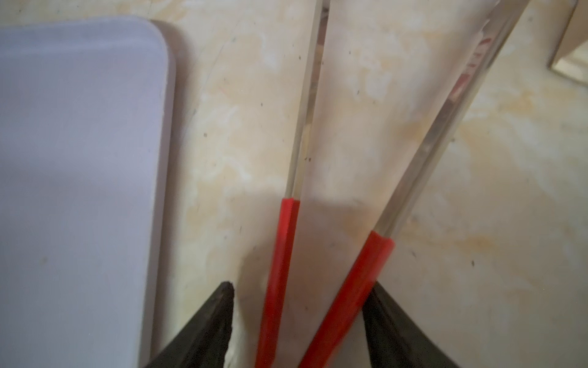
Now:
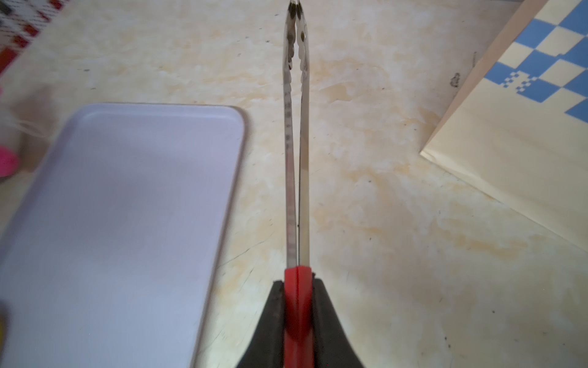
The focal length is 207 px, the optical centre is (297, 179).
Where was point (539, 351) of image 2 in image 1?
out of view
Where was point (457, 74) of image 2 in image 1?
out of view
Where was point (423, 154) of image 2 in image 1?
[559, 66]
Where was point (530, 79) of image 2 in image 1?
out of view
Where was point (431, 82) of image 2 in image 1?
out of view
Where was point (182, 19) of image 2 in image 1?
out of view
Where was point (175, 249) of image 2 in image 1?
[61, 338]
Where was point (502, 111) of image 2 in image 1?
out of view
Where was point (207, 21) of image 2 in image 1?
out of view
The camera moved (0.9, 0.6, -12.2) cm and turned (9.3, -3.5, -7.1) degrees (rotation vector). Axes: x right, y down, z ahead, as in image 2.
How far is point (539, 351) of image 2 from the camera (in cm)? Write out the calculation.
Match in image 1: out of view, so can't triangulate
Depth ≈ 16.2 cm
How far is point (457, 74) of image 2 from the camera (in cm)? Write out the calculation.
Match in image 1: out of view, so can't triangulate
Depth ≈ 25.5 cm
